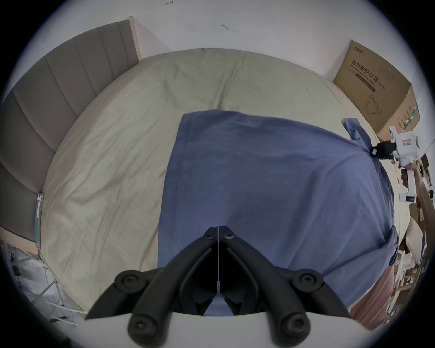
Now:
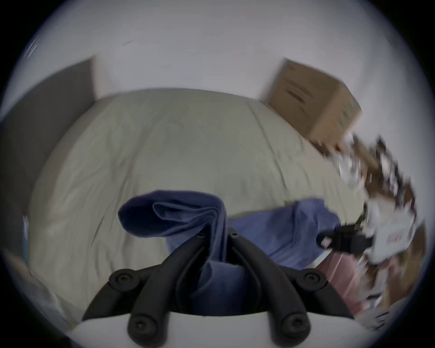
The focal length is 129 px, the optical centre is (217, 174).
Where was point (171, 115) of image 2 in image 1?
[249, 71]
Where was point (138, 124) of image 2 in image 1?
[208, 75]
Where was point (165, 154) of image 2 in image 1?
[265, 115]
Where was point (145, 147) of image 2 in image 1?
[231, 100]
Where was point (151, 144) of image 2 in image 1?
[238, 98]
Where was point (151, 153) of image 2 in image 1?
[243, 109]
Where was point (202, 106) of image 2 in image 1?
[279, 70]
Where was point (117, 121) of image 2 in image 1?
[174, 72]
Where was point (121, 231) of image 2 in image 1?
hidden
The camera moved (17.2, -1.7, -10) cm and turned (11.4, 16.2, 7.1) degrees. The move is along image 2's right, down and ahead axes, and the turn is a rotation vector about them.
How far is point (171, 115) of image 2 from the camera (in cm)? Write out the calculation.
Same point in image 1: (249, 71)
Lens distortion: too large to triangulate
Estimated depth ≈ 52.8 cm
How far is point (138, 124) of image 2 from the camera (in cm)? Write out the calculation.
Same point in image 1: (208, 75)
Lens distortion: too large to triangulate
Estimated depth ≈ 44.1 cm
